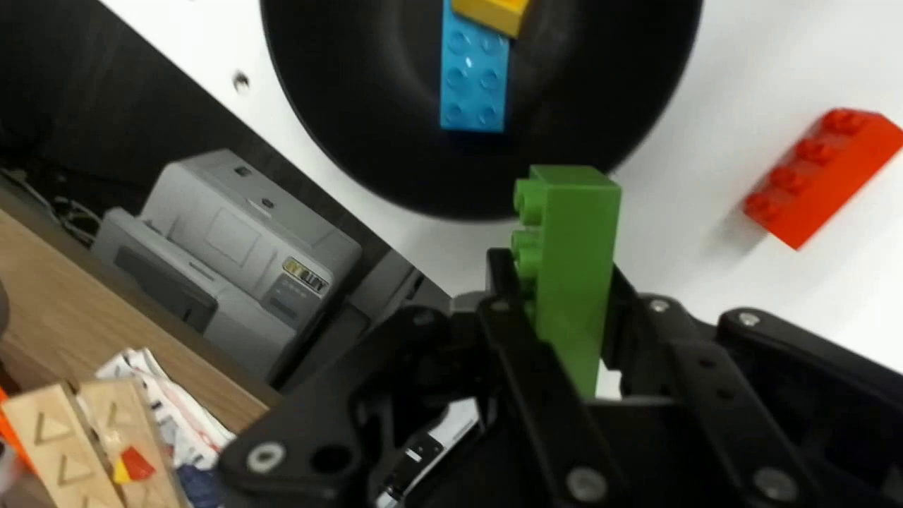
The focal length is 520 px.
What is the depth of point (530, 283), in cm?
14.8
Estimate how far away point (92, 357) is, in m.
0.487
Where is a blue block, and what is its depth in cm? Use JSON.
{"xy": [473, 81], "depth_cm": 24.8}
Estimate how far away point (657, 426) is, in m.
0.090
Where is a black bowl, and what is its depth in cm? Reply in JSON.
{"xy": [585, 99], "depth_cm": 24.4}
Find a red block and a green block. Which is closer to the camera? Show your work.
Red block: at (825, 176), depth ≈ 23.1 cm
Green block: at (579, 246), depth ≈ 14.1 cm
Comparison: 14.1 < 23.1
Closer to the camera: green block
